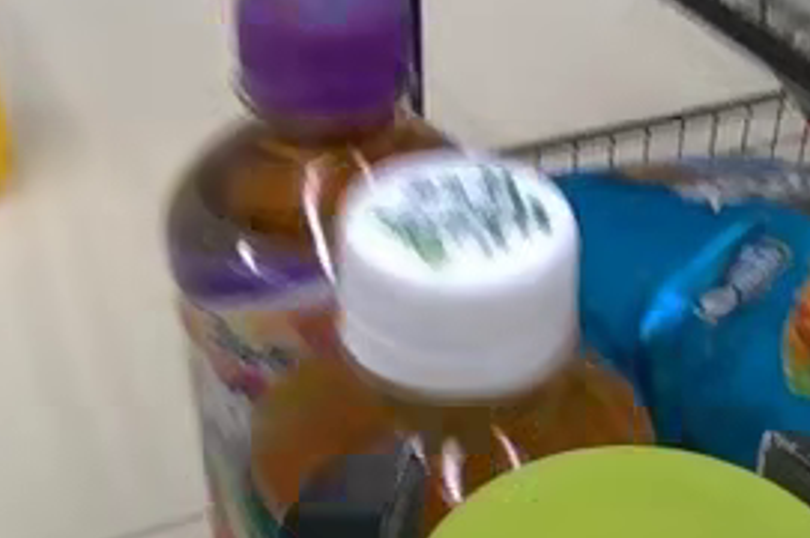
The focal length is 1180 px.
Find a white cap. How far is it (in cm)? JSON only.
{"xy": [452, 240], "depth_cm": 14.1}
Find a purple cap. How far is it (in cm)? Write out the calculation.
Location: (321, 16)
Endpoints: (237, 38), (407, 38)
Size in the image = 407 - 237 = 170 px
Physical size ~ 2.8 cm
Distance from the camera = focal length * physical size / size in the image = 1180 * 2.8 / 170 = 19.4 cm
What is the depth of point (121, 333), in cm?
36.2
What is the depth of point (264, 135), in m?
0.205
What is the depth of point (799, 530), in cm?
7.6
